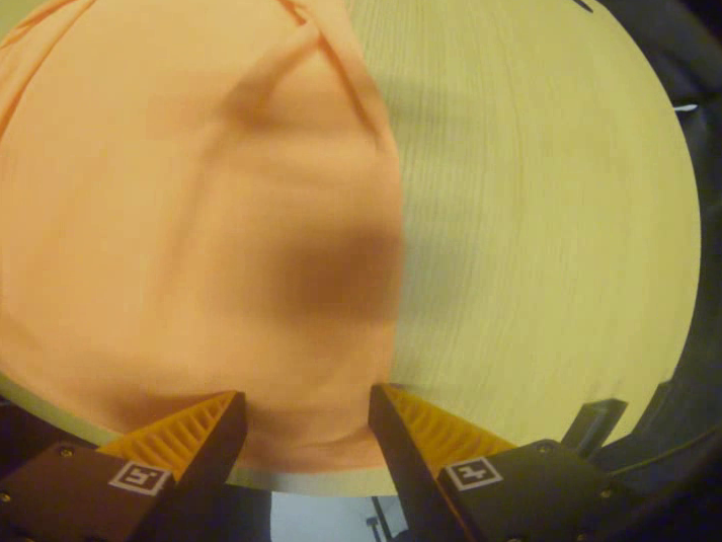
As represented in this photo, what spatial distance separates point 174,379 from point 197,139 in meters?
0.12

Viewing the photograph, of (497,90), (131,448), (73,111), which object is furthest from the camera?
(497,90)

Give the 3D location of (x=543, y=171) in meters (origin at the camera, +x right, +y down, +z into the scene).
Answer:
(0.104, -0.059, 0.153)

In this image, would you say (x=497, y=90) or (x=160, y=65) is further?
(x=497, y=90)

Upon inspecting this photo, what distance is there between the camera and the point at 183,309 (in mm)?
117

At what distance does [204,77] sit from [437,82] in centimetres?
11.7

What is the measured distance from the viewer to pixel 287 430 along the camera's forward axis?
0.13m

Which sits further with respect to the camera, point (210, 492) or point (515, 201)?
point (515, 201)

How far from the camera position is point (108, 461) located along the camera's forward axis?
5.4 centimetres

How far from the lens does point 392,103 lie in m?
0.14

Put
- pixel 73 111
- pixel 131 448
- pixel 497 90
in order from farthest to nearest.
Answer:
pixel 497 90 > pixel 73 111 > pixel 131 448

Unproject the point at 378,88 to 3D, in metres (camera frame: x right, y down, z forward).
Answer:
(0.012, -0.099, 0.134)

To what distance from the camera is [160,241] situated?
11.3cm

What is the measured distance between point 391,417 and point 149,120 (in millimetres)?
179

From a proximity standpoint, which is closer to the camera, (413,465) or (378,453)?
(413,465)

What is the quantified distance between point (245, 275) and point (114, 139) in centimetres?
9.7

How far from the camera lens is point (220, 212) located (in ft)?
0.39

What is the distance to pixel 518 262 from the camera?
0.15 metres

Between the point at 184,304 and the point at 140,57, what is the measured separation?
0.487 ft

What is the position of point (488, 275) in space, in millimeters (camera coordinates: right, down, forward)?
(61, 3, 146)

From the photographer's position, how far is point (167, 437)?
3.25 inches

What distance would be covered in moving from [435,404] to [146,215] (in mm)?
165

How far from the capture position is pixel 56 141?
9.4 centimetres
